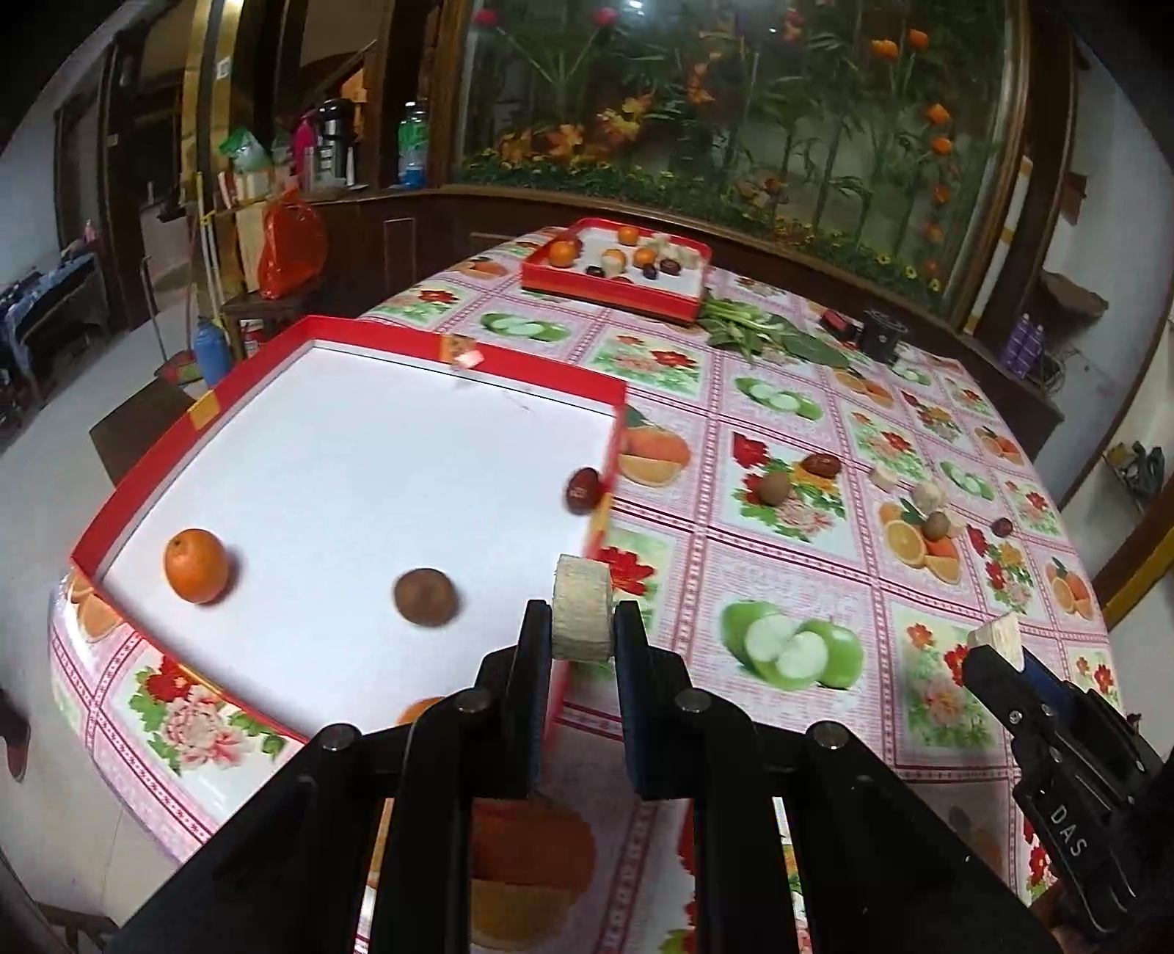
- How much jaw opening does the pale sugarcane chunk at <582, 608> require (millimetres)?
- approximately 16 mm
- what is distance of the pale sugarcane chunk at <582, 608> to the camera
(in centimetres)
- approximately 11.5 cm
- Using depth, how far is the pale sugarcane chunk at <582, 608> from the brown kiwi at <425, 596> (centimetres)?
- approximately 6.9 cm
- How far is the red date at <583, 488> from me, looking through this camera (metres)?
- approximately 0.217 m
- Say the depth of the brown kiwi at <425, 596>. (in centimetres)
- approximately 15.4 cm
